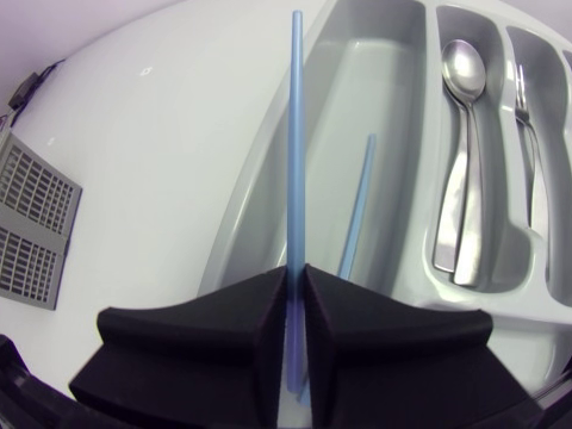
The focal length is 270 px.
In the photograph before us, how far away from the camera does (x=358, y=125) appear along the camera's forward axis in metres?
0.184

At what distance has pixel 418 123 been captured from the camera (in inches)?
4.74

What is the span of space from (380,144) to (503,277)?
0.117 metres

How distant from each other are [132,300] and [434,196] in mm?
209

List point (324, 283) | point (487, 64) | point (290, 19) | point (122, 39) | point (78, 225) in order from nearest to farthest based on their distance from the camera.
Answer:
1. point (324, 283)
2. point (487, 64)
3. point (78, 225)
4. point (290, 19)
5. point (122, 39)

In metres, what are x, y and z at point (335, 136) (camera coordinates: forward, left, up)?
(0.185, -0.035, 0.056)

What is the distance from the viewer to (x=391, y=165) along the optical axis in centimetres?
16.6

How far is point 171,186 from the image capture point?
207 millimetres

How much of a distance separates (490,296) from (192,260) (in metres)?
0.175

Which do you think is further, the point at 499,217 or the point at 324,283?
the point at 499,217

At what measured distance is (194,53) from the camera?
0.288 metres

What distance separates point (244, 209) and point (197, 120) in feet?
0.477

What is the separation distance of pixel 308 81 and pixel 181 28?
342 millimetres

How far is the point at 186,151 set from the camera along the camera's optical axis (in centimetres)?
21.8

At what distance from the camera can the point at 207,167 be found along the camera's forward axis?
205 mm

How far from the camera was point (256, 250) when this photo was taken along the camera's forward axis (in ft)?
0.478

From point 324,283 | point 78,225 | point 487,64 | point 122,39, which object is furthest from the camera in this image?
point 122,39

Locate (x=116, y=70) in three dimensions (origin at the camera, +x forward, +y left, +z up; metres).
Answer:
(0.348, 0.295, 0.239)

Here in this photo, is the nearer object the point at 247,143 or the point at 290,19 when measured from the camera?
the point at 247,143

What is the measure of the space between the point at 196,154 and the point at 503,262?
0.754 feet

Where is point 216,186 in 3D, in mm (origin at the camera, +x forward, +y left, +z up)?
(195, 52, 20)

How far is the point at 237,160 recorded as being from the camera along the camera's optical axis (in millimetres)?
200
